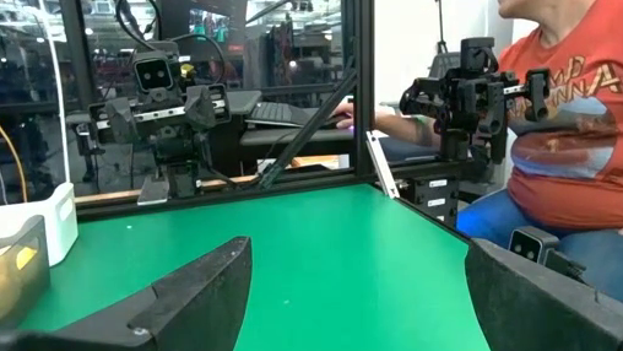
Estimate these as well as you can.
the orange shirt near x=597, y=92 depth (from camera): 0.66 m
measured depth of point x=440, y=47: 3.45 m
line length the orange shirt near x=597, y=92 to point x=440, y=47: 3.02 m
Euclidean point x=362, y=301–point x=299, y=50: 3.28 m
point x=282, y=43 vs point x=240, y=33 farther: Point x=282, y=43
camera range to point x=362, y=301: 0.43 m
